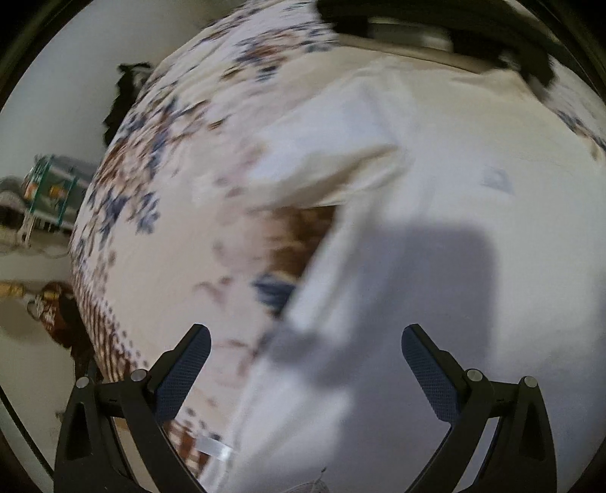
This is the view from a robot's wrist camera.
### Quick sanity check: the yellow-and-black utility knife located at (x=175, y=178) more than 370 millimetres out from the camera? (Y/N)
I'd need a view that shows the yellow-and-black utility knife, and this one doesn't.

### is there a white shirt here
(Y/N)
Y.

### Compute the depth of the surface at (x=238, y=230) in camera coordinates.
198 millimetres.

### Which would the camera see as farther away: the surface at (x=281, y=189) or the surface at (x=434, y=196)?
The surface at (x=281, y=189).

